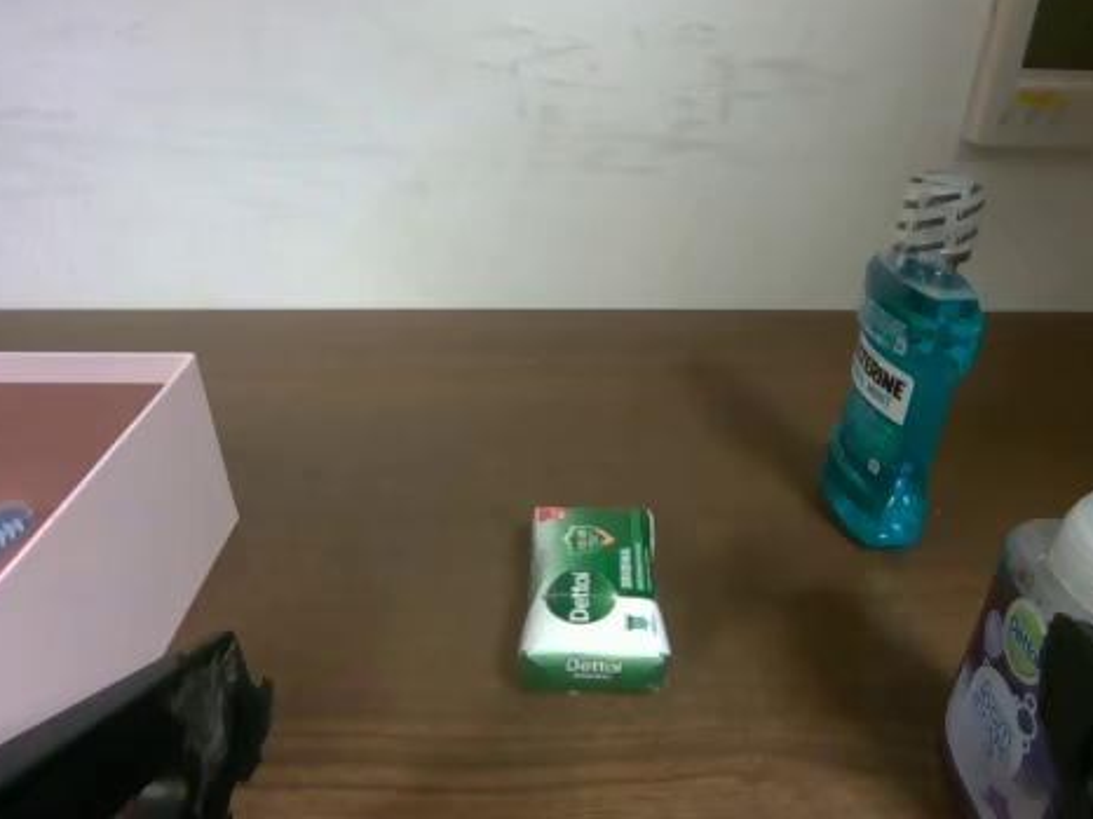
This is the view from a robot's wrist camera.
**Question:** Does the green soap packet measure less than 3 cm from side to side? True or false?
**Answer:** false

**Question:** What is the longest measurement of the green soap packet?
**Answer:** approximately 7.9 cm

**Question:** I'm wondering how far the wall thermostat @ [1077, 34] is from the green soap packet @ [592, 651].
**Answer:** approximately 56.4 cm

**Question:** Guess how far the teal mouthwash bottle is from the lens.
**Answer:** approximately 32.8 cm

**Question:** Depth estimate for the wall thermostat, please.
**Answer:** approximately 55.0 cm

